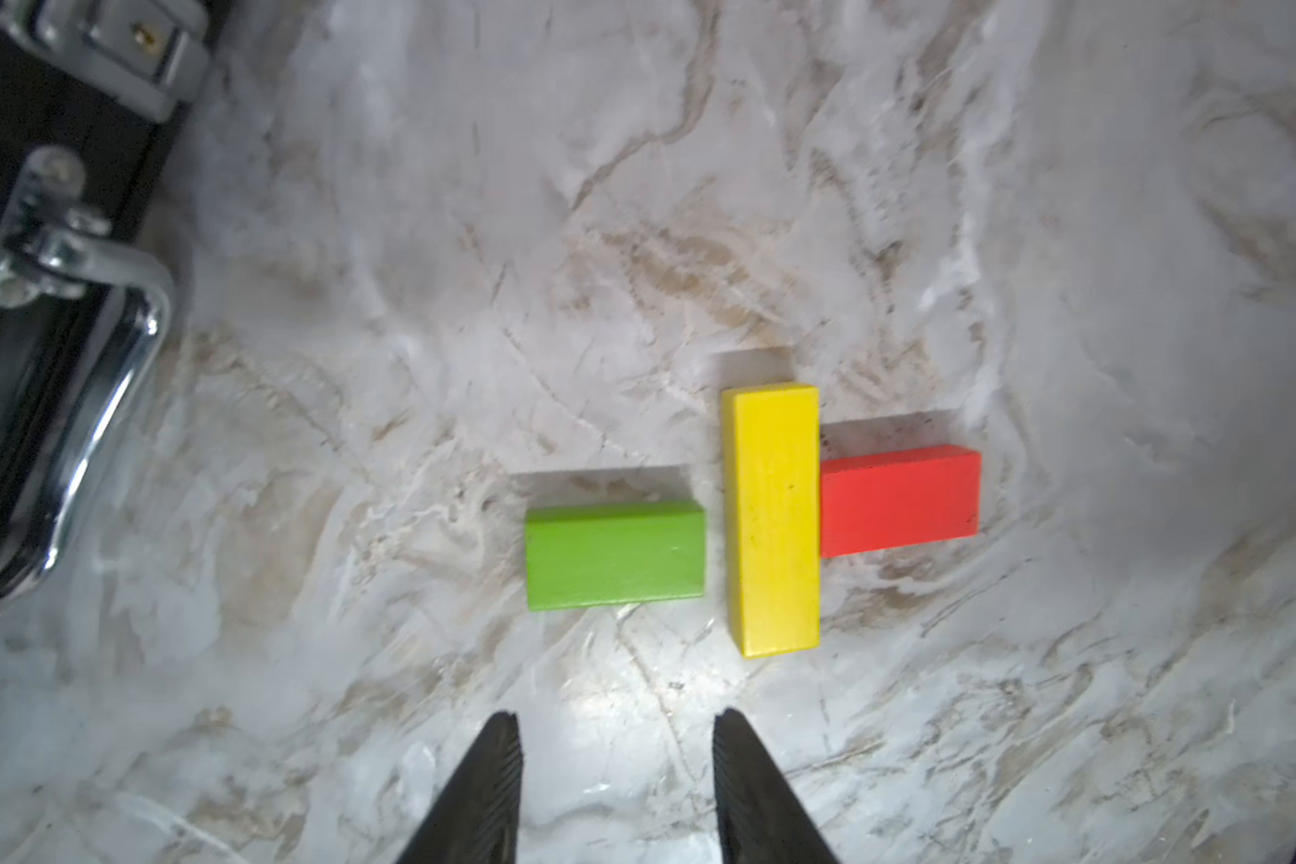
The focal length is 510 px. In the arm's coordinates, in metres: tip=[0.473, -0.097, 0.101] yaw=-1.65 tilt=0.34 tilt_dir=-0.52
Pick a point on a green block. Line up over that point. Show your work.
Green block: pixel (621, 552)
Where the gripper would land: (586, 569)
Gap right in the image ≈ 0.012 m
Gap up in the image ≈ 0.005 m
Image right, in the arm's axes = (cos(yaw), sin(yaw)) = (cos(-1.65), sin(-1.65)) = (-0.079, -0.997)
Image up, in the arm's axes = (-sin(yaw), cos(yaw)) = (0.997, -0.079)
Move = gap right · image right + gap up · image up = 0.012 · (-0.079, -0.997) + 0.005 · (0.997, -0.079) = (0.004, -0.012) m
Target = tip + move = (0.473, -0.097) + (0.004, -0.012) = (0.477, -0.109) m
Length of the move = √(0.004² + (-0.012)²) = 0.013 m
Already lined up (within 0.02 m)? 0.013 < 0.02, so yes
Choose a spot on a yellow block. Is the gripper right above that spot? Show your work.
Yellow block: pixel (773, 438)
Where the gripper would land: (586, 569)
Gap right in the image ≈ 0.062 m
Gap up in the image ≈ 0.039 m
Image right, in the arm's axes = (cos(yaw), sin(yaw)) = (cos(-1.65), sin(-1.65)) = (-0.079, -0.997)
Image up, in the arm's axes = (-sin(yaw), cos(yaw)) = (0.997, -0.079)
Move = gap right · image right + gap up · image up = 0.062 · (-0.079, -0.997) + 0.039 · (0.997, -0.079) = (0.034, -0.065) m
Target = tip + move = (0.473, -0.097) + (0.034, -0.065) = (0.507, -0.162) m
Length of the move = √(0.034² + (-0.065)²) = 0.073 m
Lined up (within 0.02 m)? 0.073 ≥ 0.02, so no
